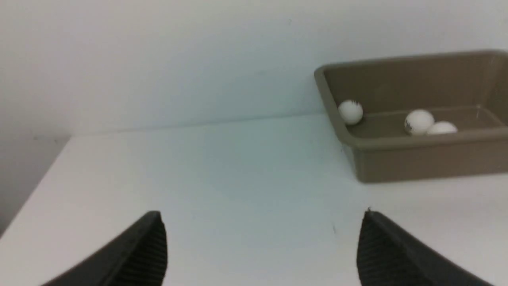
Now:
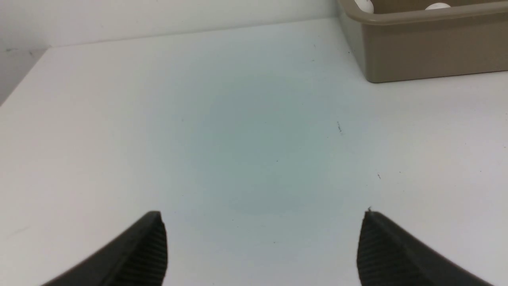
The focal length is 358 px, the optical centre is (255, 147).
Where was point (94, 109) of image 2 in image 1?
[116, 205]
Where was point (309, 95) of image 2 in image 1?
[307, 196]
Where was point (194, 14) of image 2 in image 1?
[205, 110]
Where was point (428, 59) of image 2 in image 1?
[410, 170]
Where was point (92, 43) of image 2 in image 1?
[112, 133]
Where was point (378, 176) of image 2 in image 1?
hidden
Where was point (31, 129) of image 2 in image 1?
[59, 226]
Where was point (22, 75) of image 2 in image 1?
[45, 159]
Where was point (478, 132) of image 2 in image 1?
[455, 242]
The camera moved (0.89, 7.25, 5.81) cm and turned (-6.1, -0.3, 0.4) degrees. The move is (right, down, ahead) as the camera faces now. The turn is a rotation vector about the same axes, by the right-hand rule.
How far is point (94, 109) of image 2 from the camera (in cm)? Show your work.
In image 1: (116, 205)
Lens distortion: small
Without the rotation = (116, 205) rotated by (6.1, 0.3, -0.4) degrees = (120, 167)
Shift in y = 167 - 109 = 58 px
Pixels from centre = 167 - 147 = 20 px
Depth = (focal length * move down - pixels from centre * move ahead) / shift = (358 * 7.25 - 20 * 5.81) / 58 = (2595.5 - 116.2) / 58 = 2479.3 / 58 = 42.7 cm
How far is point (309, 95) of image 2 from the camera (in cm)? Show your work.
In image 1: (307, 196)
Lens distortion: small
Without the rotation = (307, 196) rotated by (6.1, 0.3, -0.4) degrees = (309, 157)
Shift in y = 157 - 95 = 62 px
Pixels from centre = 157 - 147 = 10 px
Depth = (focal length * move down - pixels from centre * move ahead) / shift = (358 * 7.25 - 10 * 5.81) / 62 = (2595.5 - 58.1) / 62 = 2537.4 / 62 = 40.9 cm
